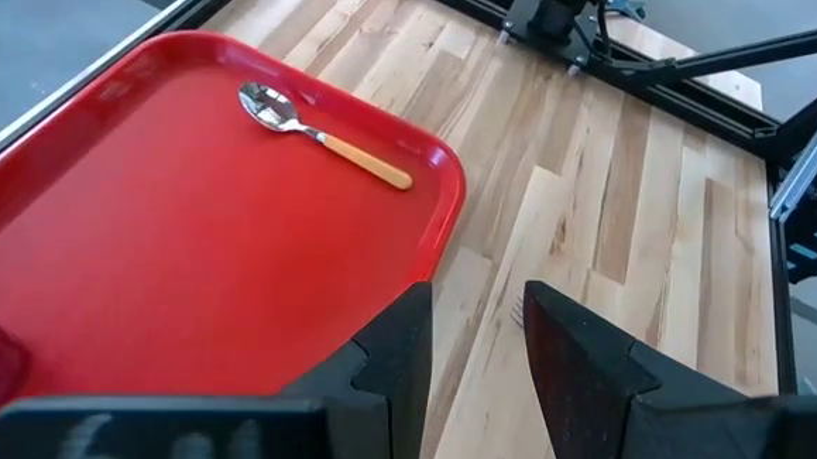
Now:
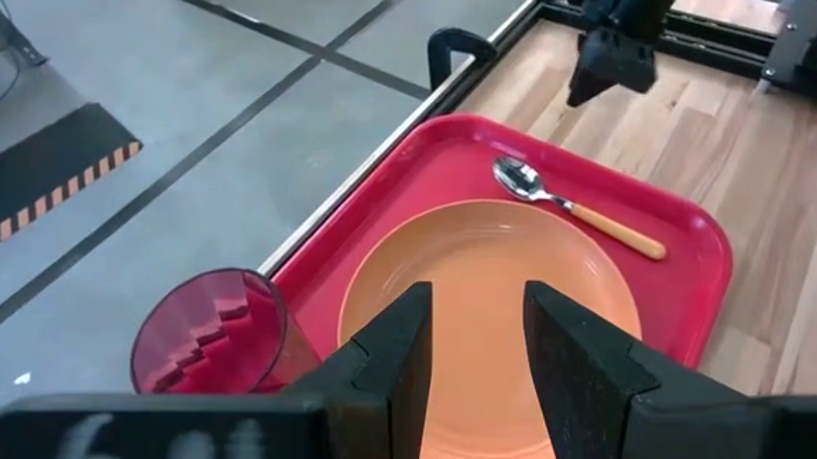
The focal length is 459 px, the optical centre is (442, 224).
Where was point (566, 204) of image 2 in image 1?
[319, 135]
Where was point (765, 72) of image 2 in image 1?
[505, 24]
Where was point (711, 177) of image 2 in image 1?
[457, 115]
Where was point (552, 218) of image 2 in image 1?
[302, 149]
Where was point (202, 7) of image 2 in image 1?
out of view
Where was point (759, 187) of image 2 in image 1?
[494, 126]
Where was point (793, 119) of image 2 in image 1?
[524, 69]
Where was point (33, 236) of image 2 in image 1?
out of view
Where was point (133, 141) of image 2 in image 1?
out of view
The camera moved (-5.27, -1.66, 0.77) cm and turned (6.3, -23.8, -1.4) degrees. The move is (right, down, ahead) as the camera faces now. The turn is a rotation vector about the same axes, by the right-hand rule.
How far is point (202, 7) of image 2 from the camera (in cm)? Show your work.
Same point in image 1: out of view, so can't triangulate
Estimated depth ≈ 254.2 cm
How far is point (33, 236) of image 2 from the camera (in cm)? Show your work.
Same point in image 1: out of view, so can't triangulate
Estimated depth ≈ 171.4 cm
